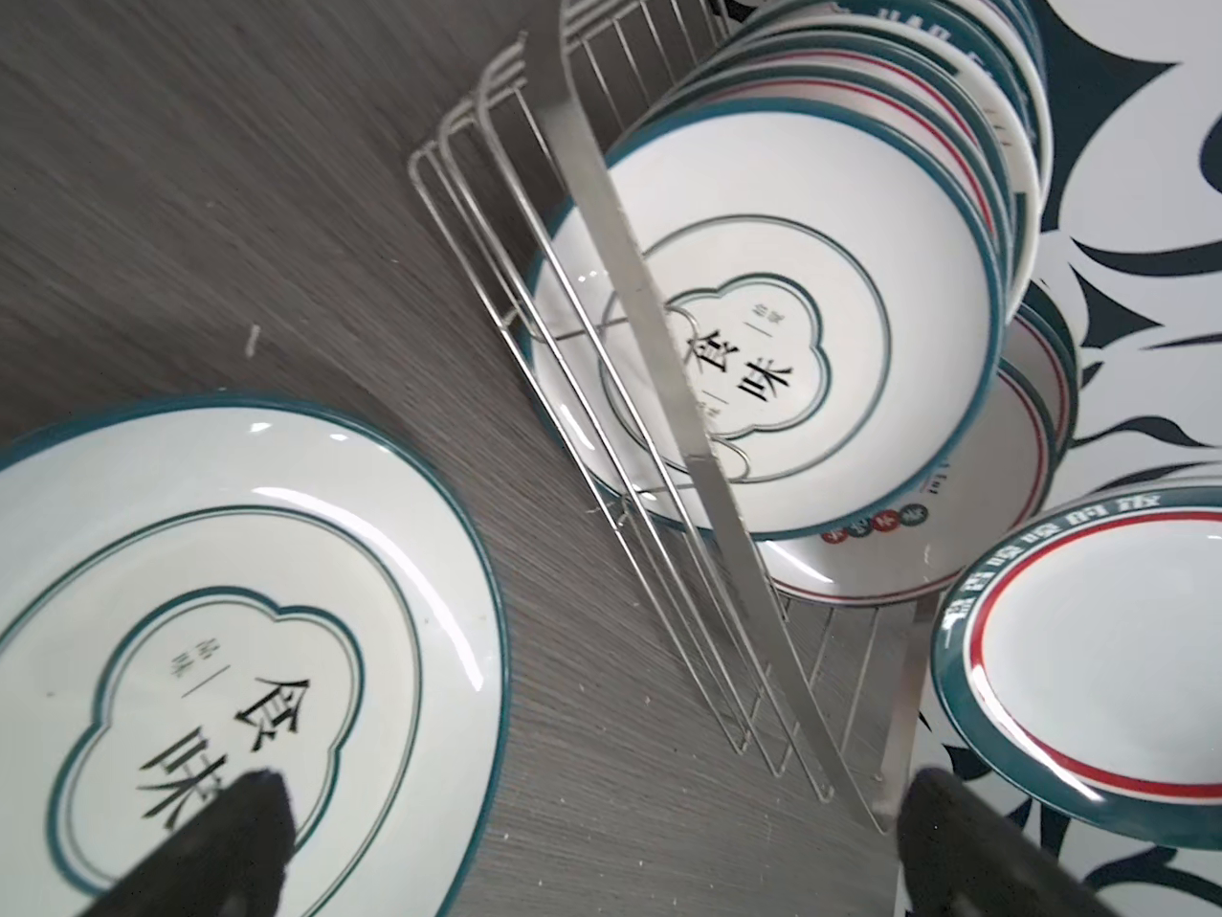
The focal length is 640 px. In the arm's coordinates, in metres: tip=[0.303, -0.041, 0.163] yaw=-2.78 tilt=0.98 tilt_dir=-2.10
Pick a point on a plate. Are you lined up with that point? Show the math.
Plate: at (1191, 618)
Going straight down, the gripper lands at: (214, 662)
Error right in the picture ~ 0.330 m
Error up in the picture ~ -0.008 m (measured in the arm's xy plane; from this camera angle, the point appears above the landing spot)
Picture right, in the arm's axes = (cos(yaw), sin(yaw)) = (cos(-2.78), sin(-2.78)) = (-0.935, -0.354)
Picture up, in the arm's axes = (-sin(yaw), cos(yaw)) = (0.354, -0.935)
Move = error right * picture right + error up * picture up = 0.330 * (-0.935, -0.354) + (-0.008) * (0.354, -0.935) = (-0.311, -0.109) m
New position = tip + move = (0.303, -0.041) + (-0.311, -0.109) = (-0.008, -0.150) m
Length of the move = sqrt((-0.311)**2 + (-0.109)**2) = 0.330 m
Lined up (within 0.02 m)? 0.330 >= 0.02, so no
